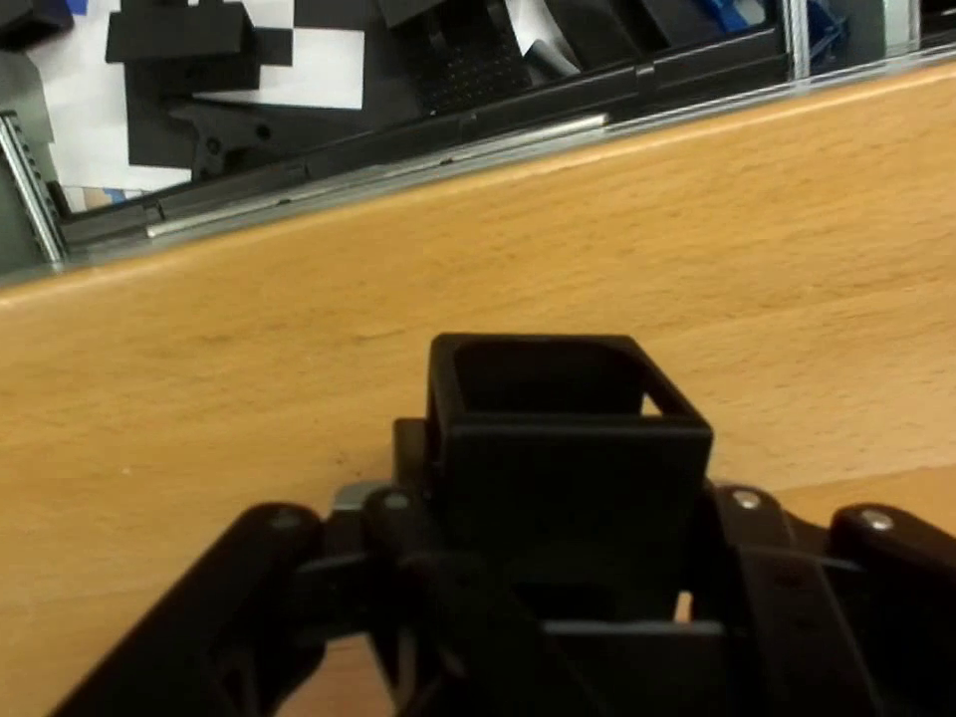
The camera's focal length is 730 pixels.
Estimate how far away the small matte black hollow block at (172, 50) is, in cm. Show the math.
Actual size ≈ 8.1 cm
Opposite edges: (105, 57), (255, 42)
Size in pixels = sqrt((255 - 105)^2 + (57 - 42)^2) = 151 px
Distance from the camera = focal length * actual size / size in pixels = 730 * 8.1 / 151 = 39.2 cm
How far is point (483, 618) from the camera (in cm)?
8.9
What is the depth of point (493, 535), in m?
0.126
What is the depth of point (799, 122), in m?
0.198
